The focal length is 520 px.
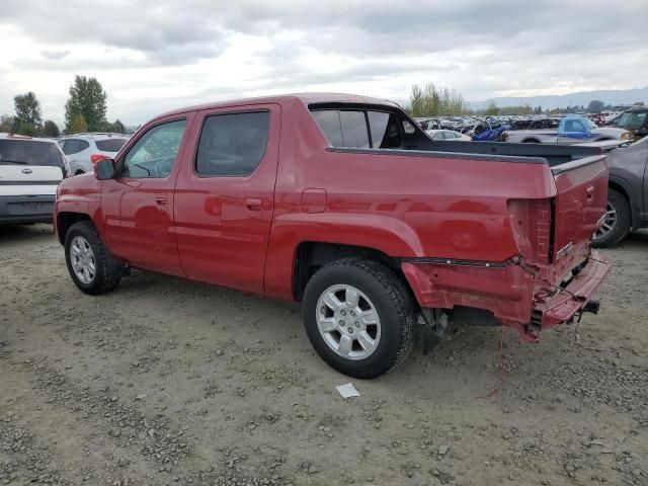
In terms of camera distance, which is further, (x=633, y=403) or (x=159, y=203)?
(x=159, y=203)

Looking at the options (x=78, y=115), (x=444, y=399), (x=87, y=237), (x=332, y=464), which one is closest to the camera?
(x=332, y=464)

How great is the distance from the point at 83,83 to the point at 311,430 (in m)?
88.7

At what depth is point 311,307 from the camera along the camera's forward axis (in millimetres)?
3486

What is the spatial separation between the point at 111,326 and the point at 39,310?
3.40 feet

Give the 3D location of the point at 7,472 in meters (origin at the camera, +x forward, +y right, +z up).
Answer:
(2.66, -1.63, -1.18)

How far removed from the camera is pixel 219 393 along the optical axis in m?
3.36

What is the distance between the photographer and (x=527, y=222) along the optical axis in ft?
9.12

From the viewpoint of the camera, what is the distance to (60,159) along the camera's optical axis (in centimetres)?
888

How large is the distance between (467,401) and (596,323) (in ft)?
5.66

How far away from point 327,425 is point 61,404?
1715mm

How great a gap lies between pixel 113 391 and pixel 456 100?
7992cm

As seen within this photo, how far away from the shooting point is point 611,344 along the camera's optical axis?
384 centimetres

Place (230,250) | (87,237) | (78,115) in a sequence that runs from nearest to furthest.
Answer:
(230,250), (87,237), (78,115)

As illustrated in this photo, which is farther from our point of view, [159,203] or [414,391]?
[159,203]

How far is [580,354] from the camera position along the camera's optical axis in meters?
3.71

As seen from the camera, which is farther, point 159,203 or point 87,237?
point 87,237

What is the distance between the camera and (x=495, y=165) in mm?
2736

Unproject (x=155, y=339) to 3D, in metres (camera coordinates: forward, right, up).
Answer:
(4.23, -1.38, -0.79)

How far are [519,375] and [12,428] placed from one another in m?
3.17

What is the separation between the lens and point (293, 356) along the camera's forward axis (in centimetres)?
383

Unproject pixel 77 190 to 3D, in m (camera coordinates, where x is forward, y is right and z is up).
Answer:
(5.25, -2.50, 0.53)

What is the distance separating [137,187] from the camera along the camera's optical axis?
179 inches
